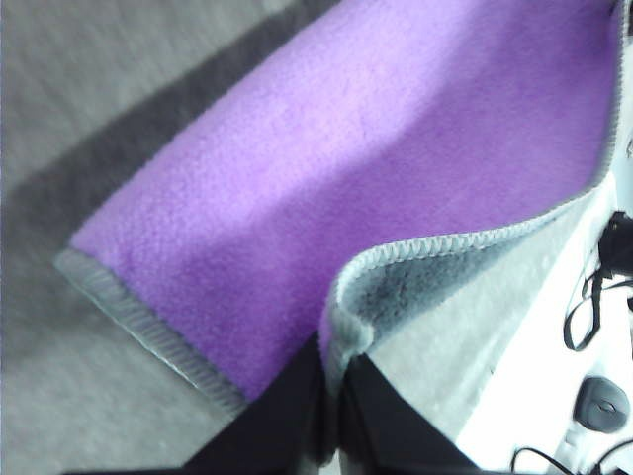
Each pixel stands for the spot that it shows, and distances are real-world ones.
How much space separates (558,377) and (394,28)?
38.5cm

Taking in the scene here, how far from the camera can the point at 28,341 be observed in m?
0.122

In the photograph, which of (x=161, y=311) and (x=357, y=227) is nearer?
(x=161, y=311)

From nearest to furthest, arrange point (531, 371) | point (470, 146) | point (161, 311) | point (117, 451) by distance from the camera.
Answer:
point (161, 311) < point (117, 451) < point (470, 146) < point (531, 371)

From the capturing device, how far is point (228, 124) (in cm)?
13.6

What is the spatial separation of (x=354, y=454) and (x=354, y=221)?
0.097 meters

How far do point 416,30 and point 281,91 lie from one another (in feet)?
0.232

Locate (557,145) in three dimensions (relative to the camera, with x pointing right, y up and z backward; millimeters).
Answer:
(103, 41, -205)

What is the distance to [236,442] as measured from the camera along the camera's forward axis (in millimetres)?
73

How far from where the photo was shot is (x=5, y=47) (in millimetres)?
109

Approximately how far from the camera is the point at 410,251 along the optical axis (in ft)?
0.369

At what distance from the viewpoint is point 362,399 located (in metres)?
0.087

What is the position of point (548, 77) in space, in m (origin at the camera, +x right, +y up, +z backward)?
(0.104, 0.075, -0.214)

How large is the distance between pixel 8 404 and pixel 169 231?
64mm

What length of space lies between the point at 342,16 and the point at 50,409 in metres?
0.157

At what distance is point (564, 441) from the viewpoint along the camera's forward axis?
0.471 metres

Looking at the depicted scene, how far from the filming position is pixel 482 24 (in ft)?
0.663

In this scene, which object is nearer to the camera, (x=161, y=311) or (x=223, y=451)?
(x=223, y=451)

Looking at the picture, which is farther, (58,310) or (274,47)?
(274,47)

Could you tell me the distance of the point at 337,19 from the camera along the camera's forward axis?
6.30 inches

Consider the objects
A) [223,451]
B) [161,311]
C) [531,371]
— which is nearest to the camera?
[223,451]

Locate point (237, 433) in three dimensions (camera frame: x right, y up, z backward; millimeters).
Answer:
(-15, -33, -75)

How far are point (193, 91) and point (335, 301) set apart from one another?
87mm
